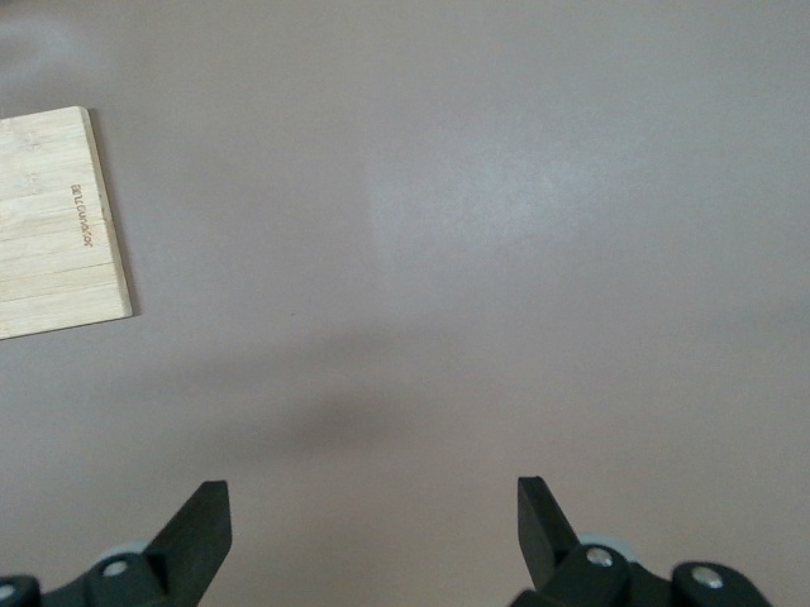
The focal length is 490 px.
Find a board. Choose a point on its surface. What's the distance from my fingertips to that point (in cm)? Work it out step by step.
Where the fingertips would meet: at (375, 483), depth: about 16.4 cm
Board: at (63, 281), depth: about 53.7 cm
Forward = object depth - fingertip depth = 53.7 - 16.4 = 37.3 cm
Right of the fingertips: about -37.0 cm
Down from the fingertips: about -8.7 cm
Distance = sqrt(forward^2 + right^2 + down^2) = sqrt(37.3^2 + (-37.0)^2 + (-8.7)^2) = 53.3 cm
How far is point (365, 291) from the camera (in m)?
0.557
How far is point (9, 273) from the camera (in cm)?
53.5
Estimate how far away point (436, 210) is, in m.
0.547
